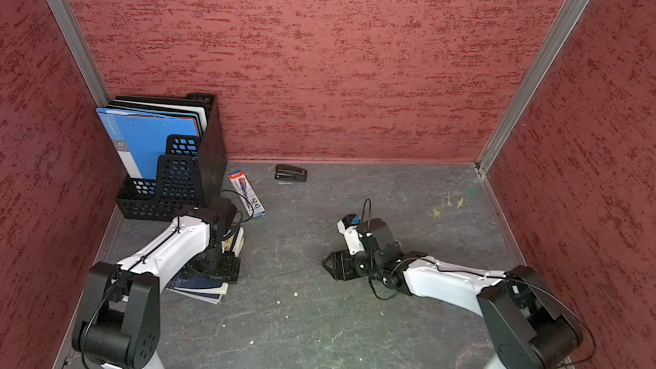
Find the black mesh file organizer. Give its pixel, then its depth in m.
(193, 168), 0.882 m
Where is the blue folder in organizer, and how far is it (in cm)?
(140, 139), 94.0 cm
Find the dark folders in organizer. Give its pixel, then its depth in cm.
(148, 104), 92.6 cm
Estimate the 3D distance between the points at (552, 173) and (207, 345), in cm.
96.7
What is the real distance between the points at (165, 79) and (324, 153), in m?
0.540
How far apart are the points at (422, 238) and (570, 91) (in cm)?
51.0
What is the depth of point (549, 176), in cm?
96.4
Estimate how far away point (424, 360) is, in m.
0.843
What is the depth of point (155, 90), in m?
1.049
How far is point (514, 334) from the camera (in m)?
0.466
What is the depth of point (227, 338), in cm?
87.1
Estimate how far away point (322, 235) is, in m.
1.055
